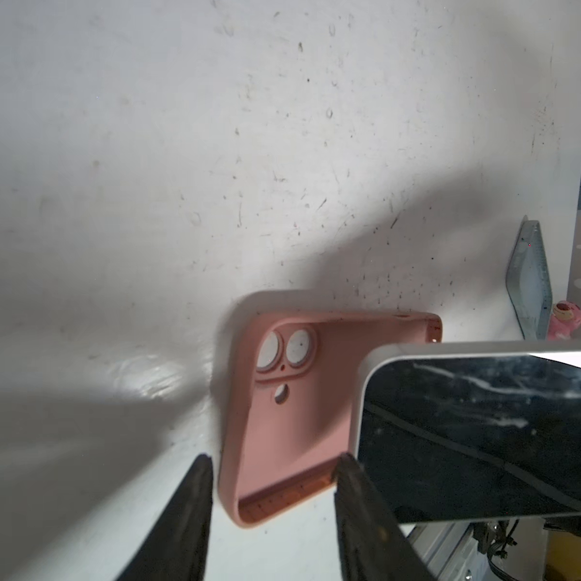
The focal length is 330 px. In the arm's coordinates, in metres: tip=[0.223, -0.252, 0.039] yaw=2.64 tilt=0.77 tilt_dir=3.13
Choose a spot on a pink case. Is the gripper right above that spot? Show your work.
Pink case: pixel (286, 442)
Where the gripper would land: (217, 429)
Error right in the image ~ 0.032 m
Error up in the image ~ -0.017 m
Image right, in the arm's axes = (cos(yaw), sin(yaw)) = (cos(2.64), sin(2.64)) = (-0.877, 0.481)
Image up, in the arm's axes = (-sin(yaw), cos(yaw)) = (-0.481, -0.877)
Move = error right * image right + error up * image up = 0.032 * (-0.877, 0.481) + (-0.017) * (-0.481, -0.877) = (-0.020, 0.030) m
Goal = tip + move = (0.223, -0.252) + (-0.020, 0.030) = (0.203, -0.222) m
Distance to move = sqrt((-0.020)**2 + 0.030**2) = 0.036 m
Lined up (within 0.02 m)? 0.036 >= 0.02, so no
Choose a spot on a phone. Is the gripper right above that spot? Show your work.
Phone: pixel (518, 428)
Where the gripper would land: (217, 429)
Error right in the image ~ 0.078 m
Error up in the image ~ 0.002 m
Image right, in the arm's axes = (cos(yaw), sin(yaw)) = (cos(2.64), sin(2.64)) = (-0.877, 0.481)
Image up, in the arm's axes = (-sin(yaw), cos(yaw)) = (-0.481, -0.877)
Move = error right * image right + error up * image up = 0.078 * (-0.877, 0.481) + 0.002 * (-0.481, -0.877) = (-0.069, 0.036) m
Goal = tip + move = (0.223, -0.252) + (-0.069, 0.036) = (0.154, -0.216) m
Distance to move = sqrt((-0.069)**2 + 0.036**2) = 0.078 m
Lined up (within 0.02 m)? 0.078 >= 0.02, so no
